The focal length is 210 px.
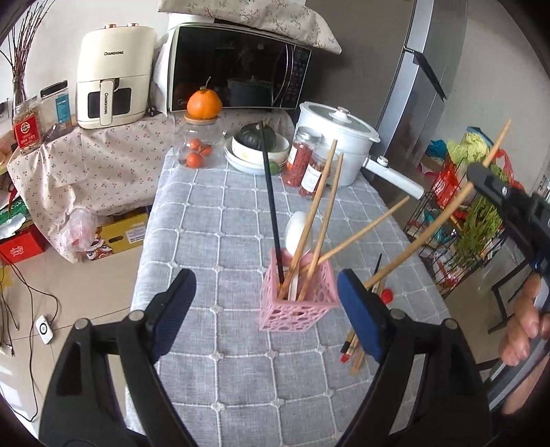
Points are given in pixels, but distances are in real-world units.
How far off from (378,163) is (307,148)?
0.230 m

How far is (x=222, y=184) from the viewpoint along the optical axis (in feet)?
1.533

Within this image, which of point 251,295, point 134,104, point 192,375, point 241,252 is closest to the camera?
point 192,375

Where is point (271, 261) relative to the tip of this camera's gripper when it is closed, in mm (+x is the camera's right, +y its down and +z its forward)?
(6, 14, 98)

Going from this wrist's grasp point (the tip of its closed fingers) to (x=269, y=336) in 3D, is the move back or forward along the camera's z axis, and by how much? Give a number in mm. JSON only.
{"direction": "forward", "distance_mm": 121}

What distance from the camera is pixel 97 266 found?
53.1 cm

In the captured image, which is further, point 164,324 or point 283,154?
point 283,154

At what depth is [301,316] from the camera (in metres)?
0.224

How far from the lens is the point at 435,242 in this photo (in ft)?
1.568

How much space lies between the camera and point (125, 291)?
51.3cm

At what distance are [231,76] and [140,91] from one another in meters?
0.256

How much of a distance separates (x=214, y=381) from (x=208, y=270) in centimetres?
16.8

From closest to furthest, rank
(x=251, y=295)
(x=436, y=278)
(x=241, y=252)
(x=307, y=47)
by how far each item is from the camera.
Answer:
(x=251, y=295) < (x=241, y=252) < (x=436, y=278) < (x=307, y=47)

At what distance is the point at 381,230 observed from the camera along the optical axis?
466 millimetres

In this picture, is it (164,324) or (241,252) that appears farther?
(241,252)

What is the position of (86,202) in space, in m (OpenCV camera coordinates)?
(-0.508, -0.039, 0.436)

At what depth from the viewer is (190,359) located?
0.668 feet

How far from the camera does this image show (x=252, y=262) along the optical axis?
33.7 centimetres

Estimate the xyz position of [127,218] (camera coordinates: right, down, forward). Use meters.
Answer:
(-0.428, 0.007, 0.554)

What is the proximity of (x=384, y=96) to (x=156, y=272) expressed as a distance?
80.8 cm

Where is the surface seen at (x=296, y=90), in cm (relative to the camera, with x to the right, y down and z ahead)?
(10.4, -43.3, 62.8)

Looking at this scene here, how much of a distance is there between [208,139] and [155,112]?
0.719 feet

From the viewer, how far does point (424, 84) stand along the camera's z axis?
501 mm

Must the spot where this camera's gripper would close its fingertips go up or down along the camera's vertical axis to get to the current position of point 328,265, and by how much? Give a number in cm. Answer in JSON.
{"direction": "down", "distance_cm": 2.3}

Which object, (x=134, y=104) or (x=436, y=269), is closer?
(x=134, y=104)

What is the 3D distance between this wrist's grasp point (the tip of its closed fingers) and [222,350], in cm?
17.1

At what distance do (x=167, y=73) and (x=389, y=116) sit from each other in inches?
27.21
